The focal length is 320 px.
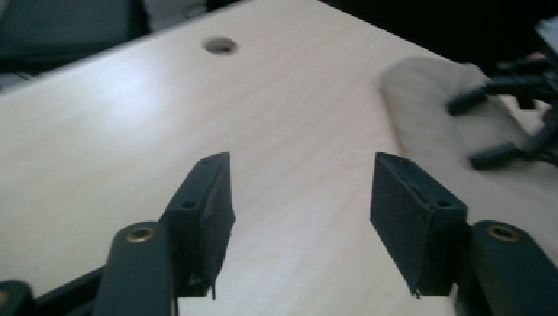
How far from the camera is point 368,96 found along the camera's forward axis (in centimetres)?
42.1

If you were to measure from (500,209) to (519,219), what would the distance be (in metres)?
0.018

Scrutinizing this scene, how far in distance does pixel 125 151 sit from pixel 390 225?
0.983ft

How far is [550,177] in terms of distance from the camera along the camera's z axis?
32.6 cm

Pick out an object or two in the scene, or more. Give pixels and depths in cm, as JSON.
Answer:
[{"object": "cloth", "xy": [429, 106], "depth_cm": 37.0}]

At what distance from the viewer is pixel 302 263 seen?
0.870 feet

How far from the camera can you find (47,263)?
0.795ft

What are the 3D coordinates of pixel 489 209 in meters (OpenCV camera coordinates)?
(0.196, 0.048, 0.295)

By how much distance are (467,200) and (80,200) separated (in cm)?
35.7

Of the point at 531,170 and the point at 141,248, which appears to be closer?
the point at 141,248

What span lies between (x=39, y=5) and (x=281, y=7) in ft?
2.723

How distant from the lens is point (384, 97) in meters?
0.422

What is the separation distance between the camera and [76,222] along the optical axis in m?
0.266

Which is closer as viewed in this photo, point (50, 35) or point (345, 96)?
point (345, 96)

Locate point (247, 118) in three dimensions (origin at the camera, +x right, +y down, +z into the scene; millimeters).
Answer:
(-38, -47, 371)

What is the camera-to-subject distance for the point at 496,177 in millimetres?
318

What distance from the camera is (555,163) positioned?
281 mm

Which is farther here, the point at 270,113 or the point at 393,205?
the point at 270,113
